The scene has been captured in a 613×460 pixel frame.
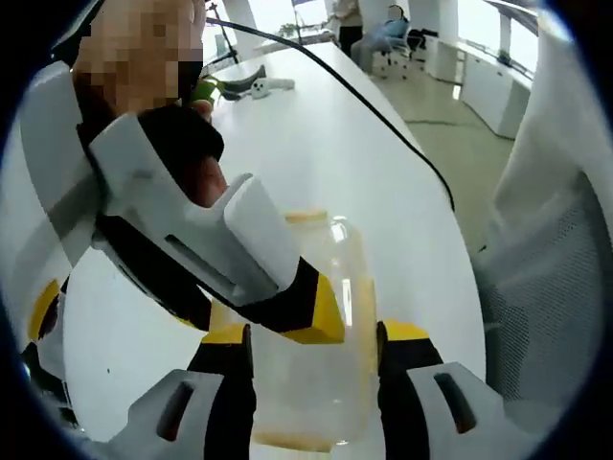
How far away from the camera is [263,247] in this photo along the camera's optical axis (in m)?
0.05

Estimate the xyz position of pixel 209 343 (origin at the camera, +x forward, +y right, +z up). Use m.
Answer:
(0.076, -0.048, -0.053)

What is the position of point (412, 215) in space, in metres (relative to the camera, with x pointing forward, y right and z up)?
(0.225, 0.122, 0.019)

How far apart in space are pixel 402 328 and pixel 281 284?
0.227 ft

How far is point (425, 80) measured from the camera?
6.887ft

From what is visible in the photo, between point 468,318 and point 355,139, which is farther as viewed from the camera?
point 355,139

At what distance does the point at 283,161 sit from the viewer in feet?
1.03

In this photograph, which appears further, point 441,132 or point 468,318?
point 441,132

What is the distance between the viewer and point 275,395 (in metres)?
0.15

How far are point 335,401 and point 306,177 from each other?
28.0cm

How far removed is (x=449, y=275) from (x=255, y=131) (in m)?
0.43

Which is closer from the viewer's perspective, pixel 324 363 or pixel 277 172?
pixel 324 363

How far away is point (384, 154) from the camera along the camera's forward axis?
0.28m

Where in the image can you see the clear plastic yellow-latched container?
(314, 391)

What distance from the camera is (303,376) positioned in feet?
0.53

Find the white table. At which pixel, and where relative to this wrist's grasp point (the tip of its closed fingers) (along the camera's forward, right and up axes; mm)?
(316, 143), offset (200, 11, 199)

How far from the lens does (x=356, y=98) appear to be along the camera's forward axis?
398 millimetres

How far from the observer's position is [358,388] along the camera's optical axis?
0.14m

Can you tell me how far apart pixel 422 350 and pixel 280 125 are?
0.43 m
